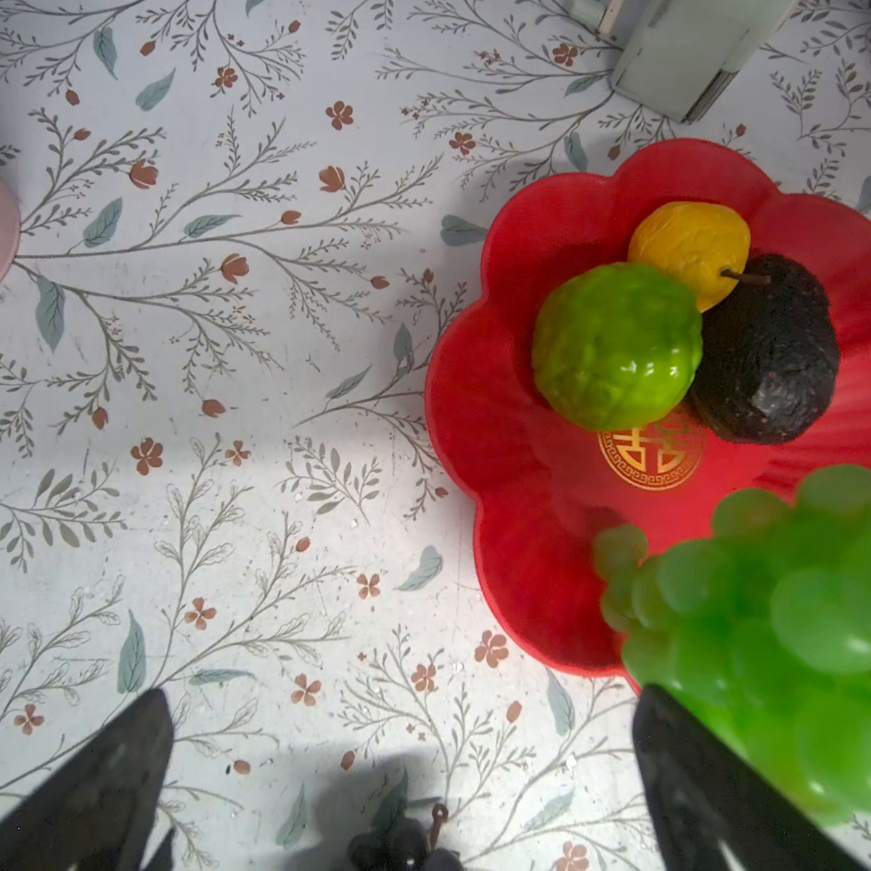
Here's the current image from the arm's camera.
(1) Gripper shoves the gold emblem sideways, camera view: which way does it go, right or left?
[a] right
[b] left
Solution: [a] right
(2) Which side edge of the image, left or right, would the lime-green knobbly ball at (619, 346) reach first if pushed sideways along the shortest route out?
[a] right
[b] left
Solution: [a] right
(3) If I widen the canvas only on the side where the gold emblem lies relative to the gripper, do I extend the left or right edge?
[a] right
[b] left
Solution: [a] right
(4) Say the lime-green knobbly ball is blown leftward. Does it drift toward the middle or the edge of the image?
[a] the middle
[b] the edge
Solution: [a] the middle
